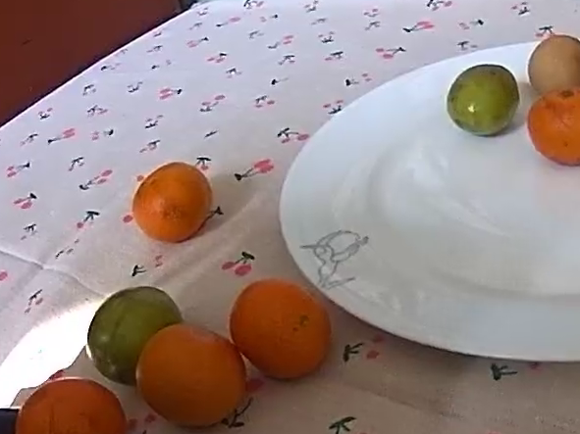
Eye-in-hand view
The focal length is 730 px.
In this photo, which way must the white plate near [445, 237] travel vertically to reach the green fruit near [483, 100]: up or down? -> up
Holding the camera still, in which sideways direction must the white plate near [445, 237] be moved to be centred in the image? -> left
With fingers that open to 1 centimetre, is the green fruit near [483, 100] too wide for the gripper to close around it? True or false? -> true
